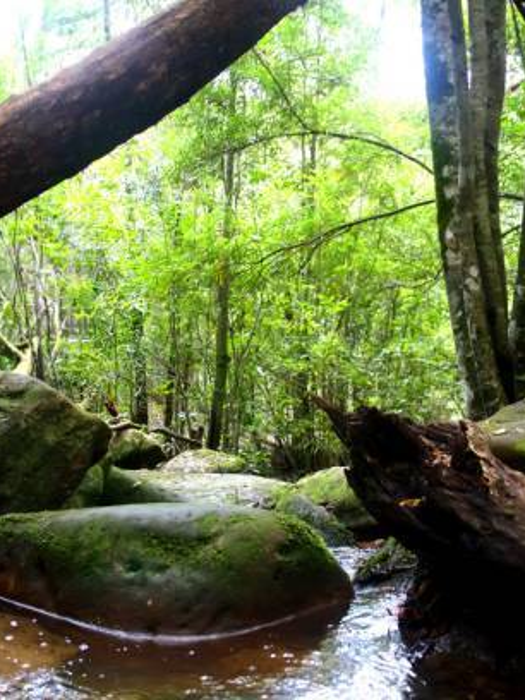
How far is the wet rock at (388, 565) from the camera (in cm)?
430.5
